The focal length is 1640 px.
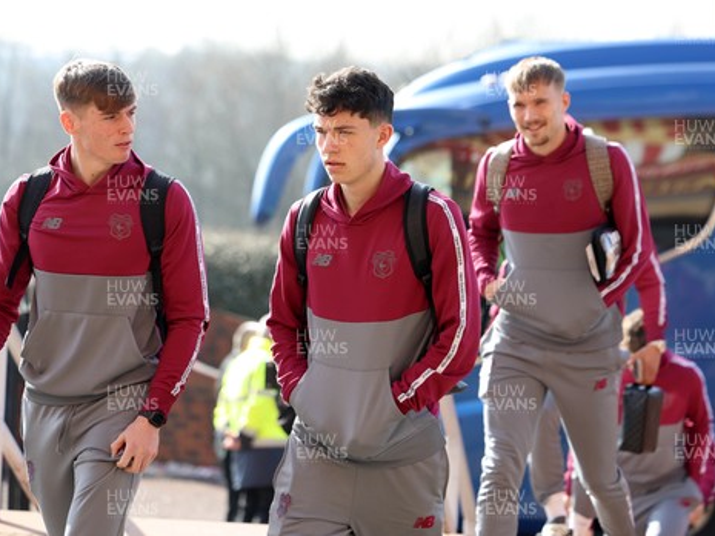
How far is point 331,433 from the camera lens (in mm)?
4335

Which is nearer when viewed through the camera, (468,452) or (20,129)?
(468,452)

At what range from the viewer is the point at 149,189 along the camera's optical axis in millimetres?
4543

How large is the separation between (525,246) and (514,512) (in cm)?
99

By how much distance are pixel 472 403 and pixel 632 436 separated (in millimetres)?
3190

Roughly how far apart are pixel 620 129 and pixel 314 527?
6584mm

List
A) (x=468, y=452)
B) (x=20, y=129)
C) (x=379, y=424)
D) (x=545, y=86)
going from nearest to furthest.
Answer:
1. (x=379, y=424)
2. (x=545, y=86)
3. (x=468, y=452)
4. (x=20, y=129)

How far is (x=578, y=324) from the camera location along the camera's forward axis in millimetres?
6110

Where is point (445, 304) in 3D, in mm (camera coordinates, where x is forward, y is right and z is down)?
(4379, 233, 98)

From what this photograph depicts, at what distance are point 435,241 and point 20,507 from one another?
562 centimetres

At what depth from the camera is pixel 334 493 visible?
14.2 feet

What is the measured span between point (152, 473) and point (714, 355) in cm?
849

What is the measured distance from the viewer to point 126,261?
454cm

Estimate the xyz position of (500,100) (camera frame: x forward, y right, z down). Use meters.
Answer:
(10.47, 0.91, -1.07)

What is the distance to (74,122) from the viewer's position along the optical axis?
181 inches

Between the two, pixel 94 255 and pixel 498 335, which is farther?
pixel 498 335

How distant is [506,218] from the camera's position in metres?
6.21

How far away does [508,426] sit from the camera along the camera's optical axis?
6.13m

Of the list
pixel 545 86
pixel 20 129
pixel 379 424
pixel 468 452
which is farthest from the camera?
pixel 20 129

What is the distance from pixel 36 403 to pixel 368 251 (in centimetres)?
108

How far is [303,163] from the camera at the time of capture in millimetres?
43359

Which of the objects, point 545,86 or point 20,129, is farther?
point 20,129

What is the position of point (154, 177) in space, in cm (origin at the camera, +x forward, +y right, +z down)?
(458, -57, -25)
